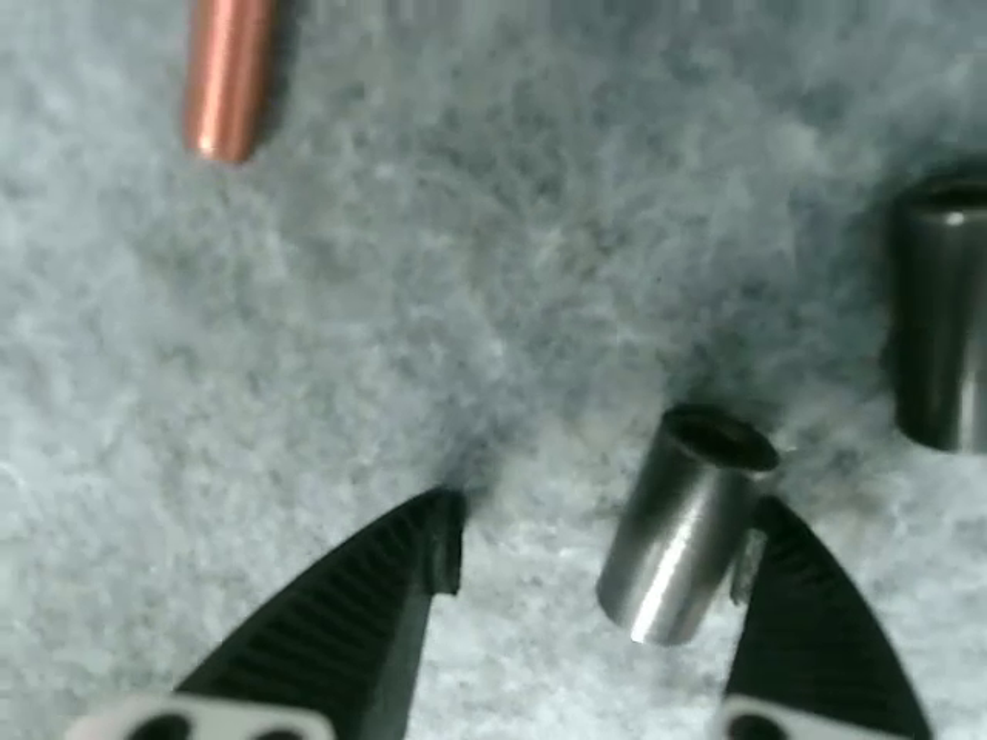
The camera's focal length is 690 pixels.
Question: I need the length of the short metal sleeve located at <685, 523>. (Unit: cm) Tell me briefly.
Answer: I'd say 3.5 cm.

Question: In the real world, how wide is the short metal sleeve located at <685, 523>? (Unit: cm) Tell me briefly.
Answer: Probably around 1.8 cm.

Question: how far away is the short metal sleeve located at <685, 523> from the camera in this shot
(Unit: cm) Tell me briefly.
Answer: Roughly 9.7 cm.

